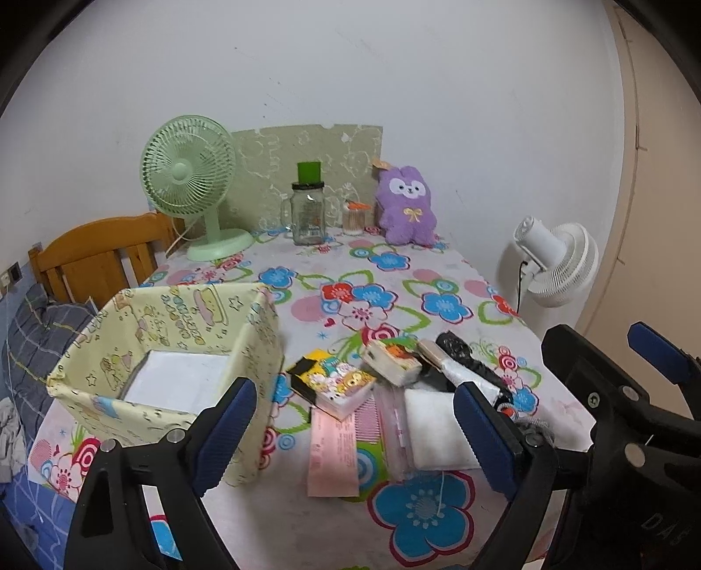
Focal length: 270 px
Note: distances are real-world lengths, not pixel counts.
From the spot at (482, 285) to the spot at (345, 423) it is 37 centimetres.
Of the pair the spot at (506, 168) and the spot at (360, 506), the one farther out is the spot at (506, 168).
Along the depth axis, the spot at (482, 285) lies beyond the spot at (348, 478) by 28 centimetres.
